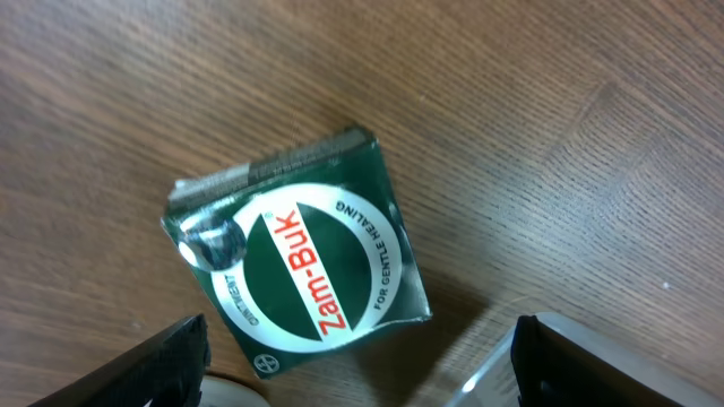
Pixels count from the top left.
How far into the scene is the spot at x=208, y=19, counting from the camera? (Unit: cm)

10.6 cm

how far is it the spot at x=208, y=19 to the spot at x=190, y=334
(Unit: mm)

86 mm

